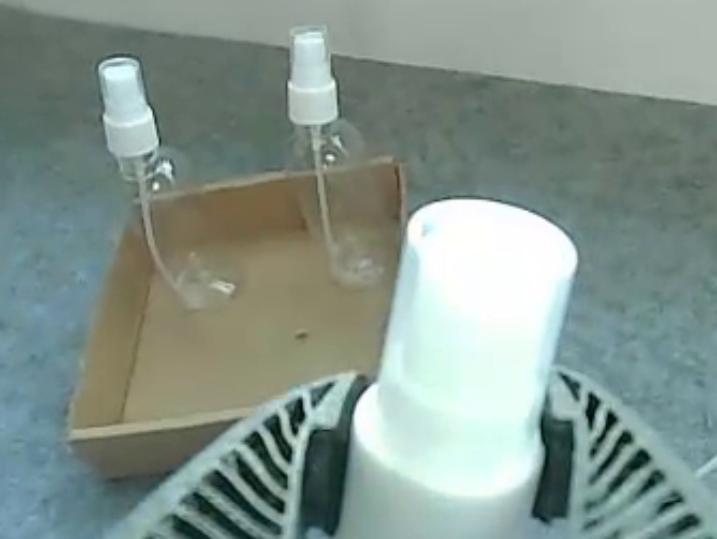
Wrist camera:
(1) In this picture, how far from the camera is the spot at pixel <632, 331>? Use a full sentence.
Solution: The spot at pixel <632, 331> has a depth from the camera of 466 millimeters.
(2) how far between the spot at pixel <31, 421> and the spot at pixel <608, 59>
Use a full sentence.
Solution: In the real scene, the spot at pixel <31, 421> and the spot at pixel <608, 59> are separated by 374 millimeters, point to point.
(3) For the log: distance between the spot at pixel <651, 241> and the spot at pixel <632, 331>? Use a full sentence.
Solution: Between the spot at pixel <651, 241> and the spot at pixel <632, 331>, the distance is 60 millimeters.
(4) How far is the spot at pixel <550, 134> from the spot at pixel <226, 153>? Use a full sentence.
Solution: The spot at pixel <226, 153> lies at a distance from the spot at pixel <550, 134> of about 207 millimeters.
